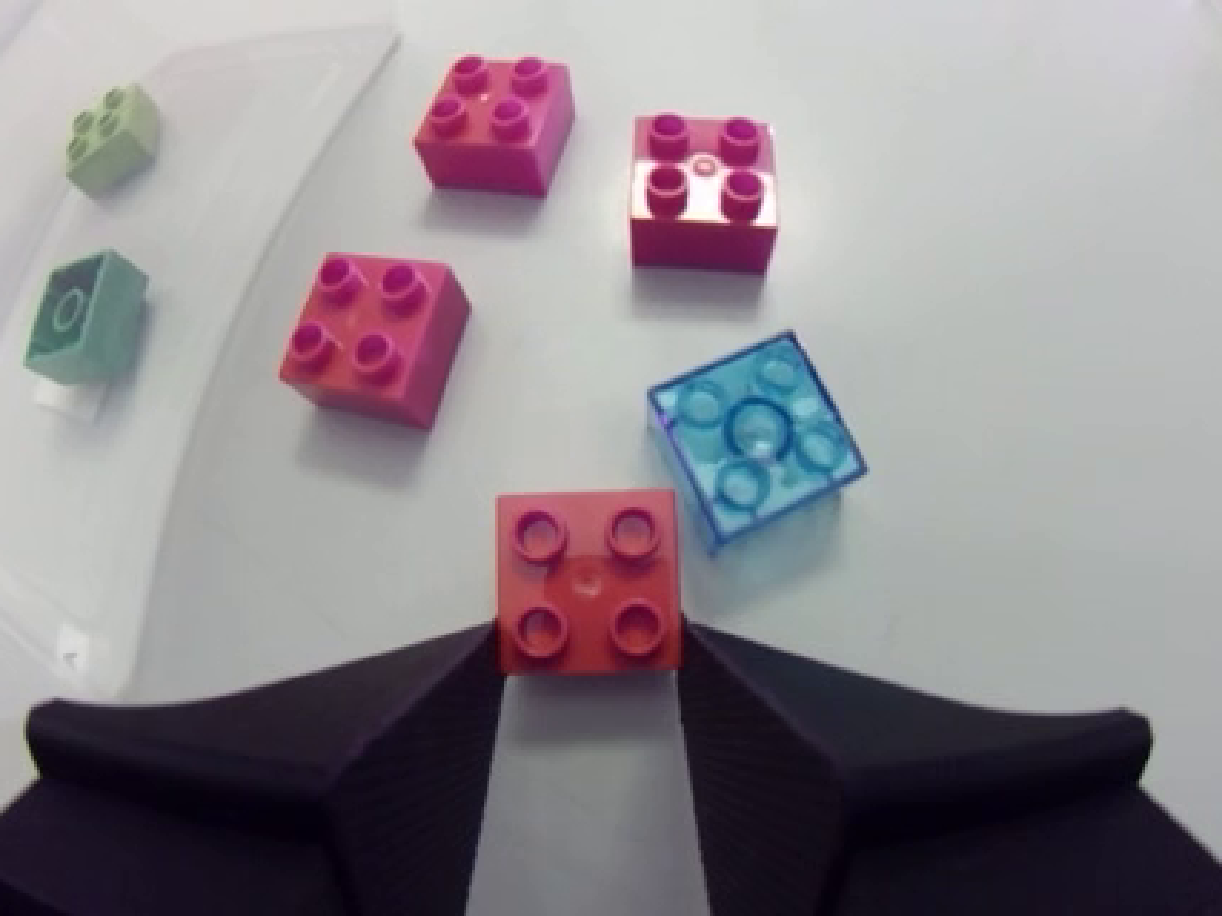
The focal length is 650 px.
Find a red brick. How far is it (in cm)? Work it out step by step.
Pixel: (590, 582)
Endpoints: (496, 582), (679, 582)
Size in pixels = 679 − 496 = 183 px
Physical size ≈ 3.0 cm
Depth = focal length × physical size / size in pixels = 650 × 3.0 / 183 = 10.7 cm
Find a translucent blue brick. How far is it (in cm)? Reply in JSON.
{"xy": [765, 433], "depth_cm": 11.5}
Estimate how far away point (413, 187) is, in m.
0.16
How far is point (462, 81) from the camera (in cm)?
14.0
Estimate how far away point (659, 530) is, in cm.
10.6
